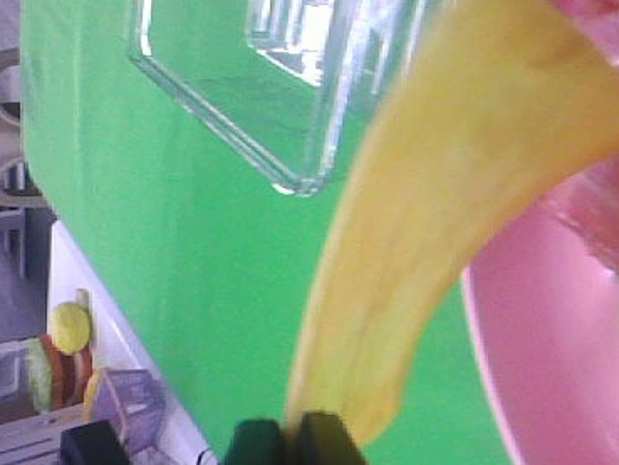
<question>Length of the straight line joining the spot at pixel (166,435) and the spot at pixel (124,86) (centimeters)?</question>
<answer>around 67.4 centimeters</answer>
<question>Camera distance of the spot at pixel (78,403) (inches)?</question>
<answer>around 50.3 inches</answer>
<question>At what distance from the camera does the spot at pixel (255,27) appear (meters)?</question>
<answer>around 0.339 meters</answer>
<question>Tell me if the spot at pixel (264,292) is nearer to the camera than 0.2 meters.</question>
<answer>no</answer>
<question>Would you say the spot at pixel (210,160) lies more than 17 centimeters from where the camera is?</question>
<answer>yes</answer>
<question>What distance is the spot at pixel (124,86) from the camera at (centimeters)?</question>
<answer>around 46.7 centimeters</answer>
